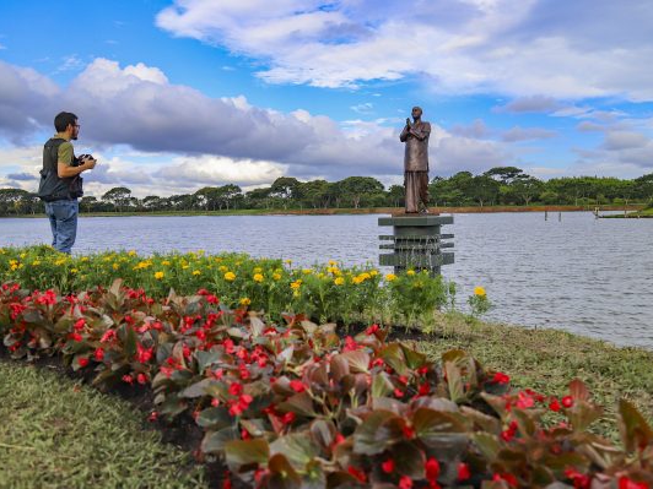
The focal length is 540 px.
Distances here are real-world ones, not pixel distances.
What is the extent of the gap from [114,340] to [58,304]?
1168 mm

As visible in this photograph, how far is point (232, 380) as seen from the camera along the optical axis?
8.33 feet

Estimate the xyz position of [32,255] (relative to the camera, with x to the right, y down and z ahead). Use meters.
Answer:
(-4.24, 0.16, 7.74)

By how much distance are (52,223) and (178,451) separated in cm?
708

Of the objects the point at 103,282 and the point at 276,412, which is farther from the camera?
the point at 103,282

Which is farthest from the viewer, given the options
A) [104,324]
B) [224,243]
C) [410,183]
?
[224,243]

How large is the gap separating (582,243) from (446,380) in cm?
3020

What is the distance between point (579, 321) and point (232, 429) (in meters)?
8.93

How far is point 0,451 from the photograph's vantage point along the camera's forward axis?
9.18 feet

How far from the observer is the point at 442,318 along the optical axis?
698 centimetres

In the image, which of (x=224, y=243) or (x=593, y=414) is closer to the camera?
(x=593, y=414)

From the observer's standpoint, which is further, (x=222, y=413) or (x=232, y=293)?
(x=232, y=293)

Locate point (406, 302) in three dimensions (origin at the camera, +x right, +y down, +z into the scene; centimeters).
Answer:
(84, 60, 561)

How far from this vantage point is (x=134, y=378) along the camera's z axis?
343cm

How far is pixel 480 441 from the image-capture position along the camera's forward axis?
1.83 meters

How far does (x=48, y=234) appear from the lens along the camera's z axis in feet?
108

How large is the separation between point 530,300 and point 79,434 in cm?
1061

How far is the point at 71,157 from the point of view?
26.2 ft

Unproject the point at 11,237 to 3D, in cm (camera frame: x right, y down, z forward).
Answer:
(-1702, -39, 2902)

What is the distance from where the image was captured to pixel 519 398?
227cm

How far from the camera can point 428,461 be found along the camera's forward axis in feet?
5.88

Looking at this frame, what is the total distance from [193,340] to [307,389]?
4.07ft

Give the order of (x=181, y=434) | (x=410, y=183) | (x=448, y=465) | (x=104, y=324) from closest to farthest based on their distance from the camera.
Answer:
(x=448, y=465) → (x=181, y=434) → (x=104, y=324) → (x=410, y=183)
